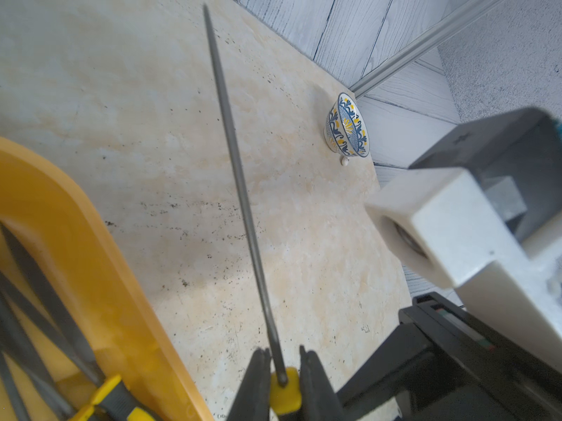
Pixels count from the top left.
Would the table at 151,145 be more than 30 cm from the camera in this shot? (yes/no)
Answer:
No.
What's the camera depth reading for the point at 442,110 in centimetres?
Answer:
63.9 cm.
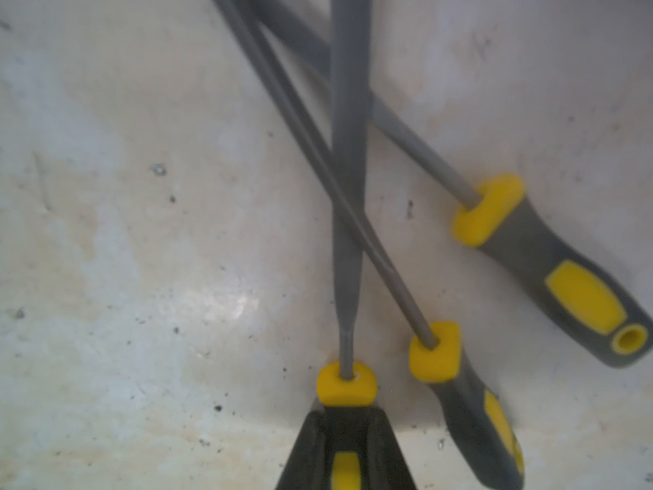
Would the point at 331,315 be more than 3 cm from the camera in this shot? (yes/no)
Answer:
Yes.
What's the camera depth reading for the loose files at 553,262 in centimetres?
Answer:
5.8 cm.
